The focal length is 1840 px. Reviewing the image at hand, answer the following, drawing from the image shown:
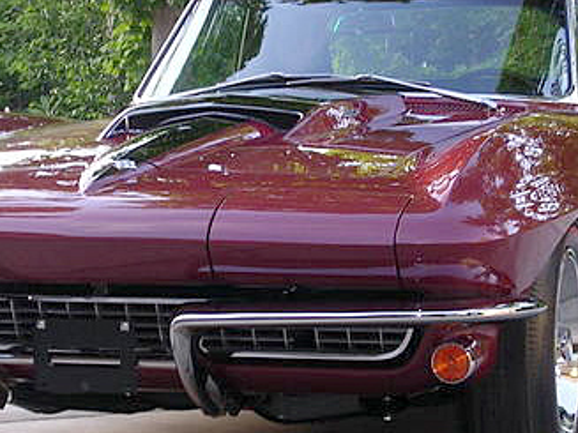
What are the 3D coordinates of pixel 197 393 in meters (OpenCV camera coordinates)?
(-0.22, 0.43, 4.46)

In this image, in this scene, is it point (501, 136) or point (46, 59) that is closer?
point (501, 136)

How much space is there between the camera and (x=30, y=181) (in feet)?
15.7

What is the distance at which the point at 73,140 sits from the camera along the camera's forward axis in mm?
5448

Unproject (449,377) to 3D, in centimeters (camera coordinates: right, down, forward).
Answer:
(37, 37, 429)

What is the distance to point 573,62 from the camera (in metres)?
5.97

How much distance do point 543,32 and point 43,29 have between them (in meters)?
33.4

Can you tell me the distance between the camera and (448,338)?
4316 mm

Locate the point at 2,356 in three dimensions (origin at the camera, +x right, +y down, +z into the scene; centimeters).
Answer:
(-72, 35, 463)

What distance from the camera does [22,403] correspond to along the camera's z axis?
486cm

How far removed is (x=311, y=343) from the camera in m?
4.41

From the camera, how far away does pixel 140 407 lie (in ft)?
15.7

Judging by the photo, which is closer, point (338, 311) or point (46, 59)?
point (338, 311)

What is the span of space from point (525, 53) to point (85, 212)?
1.99 metres

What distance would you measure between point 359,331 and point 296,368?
0.18 m

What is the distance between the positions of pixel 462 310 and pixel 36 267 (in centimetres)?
105

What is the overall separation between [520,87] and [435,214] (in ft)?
5.60

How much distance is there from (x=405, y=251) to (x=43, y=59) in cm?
3491

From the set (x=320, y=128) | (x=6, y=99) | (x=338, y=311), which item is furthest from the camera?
(x=6, y=99)

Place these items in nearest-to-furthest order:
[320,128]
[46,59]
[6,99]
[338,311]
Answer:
[338,311]
[320,128]
[46,59]
[6,99]

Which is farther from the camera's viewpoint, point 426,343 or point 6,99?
point 6,99

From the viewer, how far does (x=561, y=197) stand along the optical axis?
466 cm

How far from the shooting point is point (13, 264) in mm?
4505
